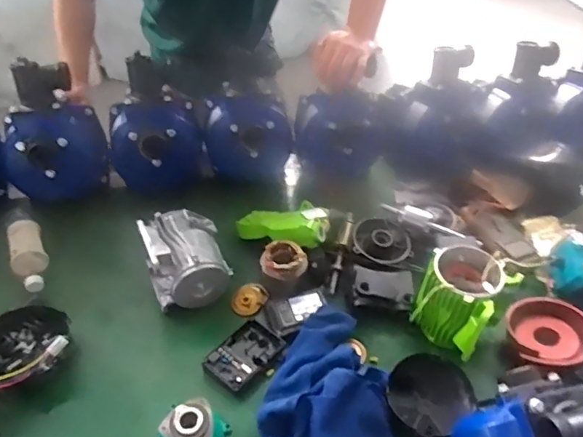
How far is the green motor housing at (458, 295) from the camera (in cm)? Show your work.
Edge pixels: (480, 248), (435, 345)
Real span: about 19.2 cm
Span in the image = sqrt((480 - 435)^2 + (345 - 248)^2) = 107 px
Focal length: about 510 px
Distance from the camera = focal length * real span / span in the image = 510 * 19.2 / 107 = 91.5 cm
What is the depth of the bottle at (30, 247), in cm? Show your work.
Edge pixels: (14, 207), (38, 293)
Real span: about 18.2 cm
Span in the image = sqrt((38 - 14)^2 + (293 - 207)^2) = 89 px
Distance from the camera = focal length * real span / span in the image = 510 * 18.2 / 89 = 104.3 cm
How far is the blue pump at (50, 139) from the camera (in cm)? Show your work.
Edge pixels: (56, 62), (56, 203)
Real span: about 30.1 cm
Span in the image = 203 - 62 = 141 px
Distance from the camera = focal length * real span / span in the image = 510 * 30.1 / 141 = 108.9 cm
